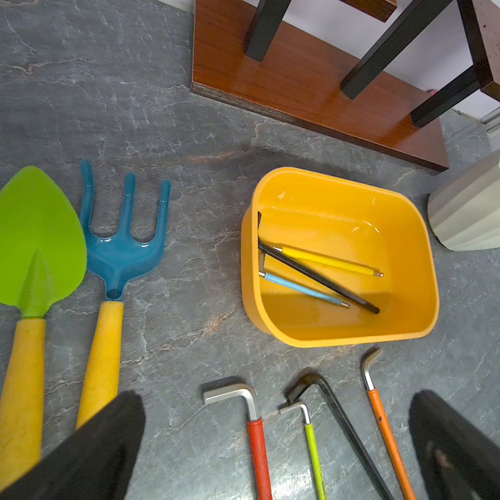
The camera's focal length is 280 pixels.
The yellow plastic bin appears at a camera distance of 15.3 in.
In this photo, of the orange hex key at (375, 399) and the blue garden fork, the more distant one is the orange hex key.
